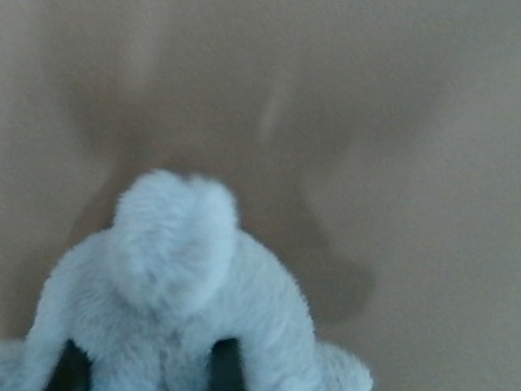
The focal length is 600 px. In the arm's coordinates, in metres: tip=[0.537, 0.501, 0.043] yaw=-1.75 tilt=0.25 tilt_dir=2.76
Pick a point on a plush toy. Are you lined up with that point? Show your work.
Plush toy: at (172, 281)
Where the gripper would land: (151, 369)
Offset right in the image ≈ 0.008 m
Offset up in the image ≈ 0.037 m
Image right, in the arm's axes = (cos(yaw), sin(yaw)) = (cos(-1.75), sin(-1.75)) = (-0.178, -0.984)
Image up, in the arm's axes = (-sin(yaw), cos(yaw)) = (0.984, -0.178)
Move = offset right × image right + offset up × image up = 0.008 × (-0.178, -0.984) + 0.037 × (0.984, -0.178) = (0.035, -0.014) m
New position = tip + move = (0.537, 0.501) + (0.035, -0.014) = (0.572, 0.487) m
Distance to move = √(0.035² + (-0.014)²) = 0.038 m
Lined up (within 0.02 m)? 0.038 ≥ 0.02, so no
